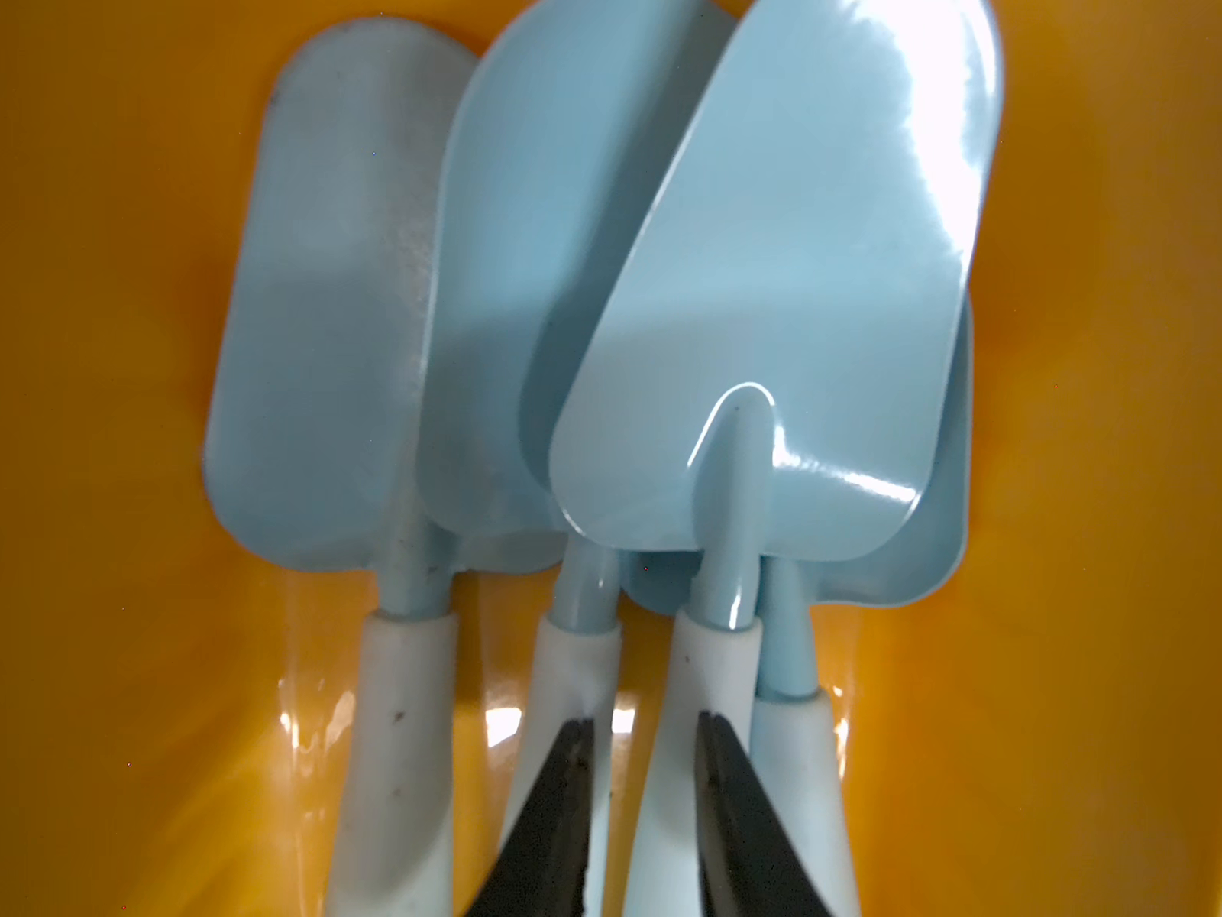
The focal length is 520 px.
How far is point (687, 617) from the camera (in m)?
0.091
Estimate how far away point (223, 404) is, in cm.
9.4
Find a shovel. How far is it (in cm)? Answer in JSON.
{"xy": [315, 396], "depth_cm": 9.5}
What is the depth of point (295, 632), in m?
0.110
